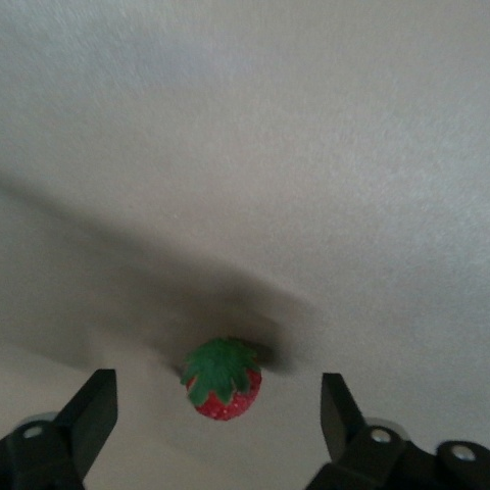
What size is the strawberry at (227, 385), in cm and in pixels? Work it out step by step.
Actual size ≈ 3.0 cm
Edge pixels: (206, 343), (241, 413)
Apparent size = sqrt((241 - 206)^2 + (413 - 343)^2) = 78 px
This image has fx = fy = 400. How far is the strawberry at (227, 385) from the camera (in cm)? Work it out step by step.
Distance = focal length * actual size / apparent size = 400 * 3.0 / 78 = 15.4 cm
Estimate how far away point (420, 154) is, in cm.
14.5
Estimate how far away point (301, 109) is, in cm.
14.0
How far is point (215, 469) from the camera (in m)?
0.18
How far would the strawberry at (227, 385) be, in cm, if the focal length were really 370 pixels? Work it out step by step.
Distance = focal length * actual size / apparent size = 370 * 3.0 / 78 = 14.2 cm
